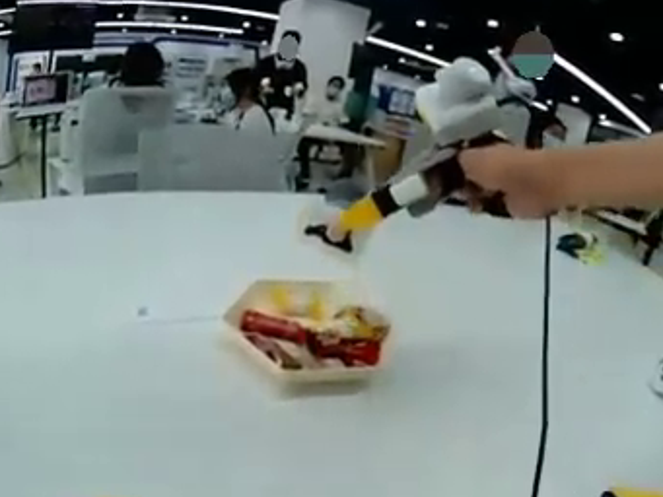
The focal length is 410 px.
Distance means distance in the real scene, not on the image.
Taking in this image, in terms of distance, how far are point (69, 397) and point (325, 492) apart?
0.273m

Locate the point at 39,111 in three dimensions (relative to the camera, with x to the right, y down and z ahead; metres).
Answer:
(-1.925, -0.982, 2.122)

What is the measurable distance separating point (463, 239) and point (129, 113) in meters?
1.425

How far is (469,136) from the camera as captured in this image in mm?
344

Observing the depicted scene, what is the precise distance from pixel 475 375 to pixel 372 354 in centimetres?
15.0

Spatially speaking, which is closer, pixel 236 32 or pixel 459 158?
pixel 459 158

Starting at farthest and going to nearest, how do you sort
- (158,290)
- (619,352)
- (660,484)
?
(619,352) > (158,290) > (660,484)

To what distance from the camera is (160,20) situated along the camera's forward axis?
5157mm

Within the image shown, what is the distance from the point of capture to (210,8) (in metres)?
5.284

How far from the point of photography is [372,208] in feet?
1.251

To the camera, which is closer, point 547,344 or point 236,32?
point 547,344

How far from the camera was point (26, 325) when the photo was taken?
1.384ft

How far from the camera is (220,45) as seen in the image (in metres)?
5.382

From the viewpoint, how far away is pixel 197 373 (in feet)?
1.362

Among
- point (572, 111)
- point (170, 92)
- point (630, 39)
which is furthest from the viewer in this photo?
point (572, 111)

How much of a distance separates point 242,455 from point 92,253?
493 millimetres

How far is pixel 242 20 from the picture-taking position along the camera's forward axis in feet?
17.859

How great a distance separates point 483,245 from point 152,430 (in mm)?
962

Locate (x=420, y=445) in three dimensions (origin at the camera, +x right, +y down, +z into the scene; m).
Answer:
(0.088, 0.195, 0.370)

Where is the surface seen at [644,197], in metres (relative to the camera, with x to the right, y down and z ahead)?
(0.258, -0.054, 0.271)

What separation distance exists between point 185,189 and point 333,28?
4896mm

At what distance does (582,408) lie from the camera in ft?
1.506

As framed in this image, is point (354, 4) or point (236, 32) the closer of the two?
point (354, 4)
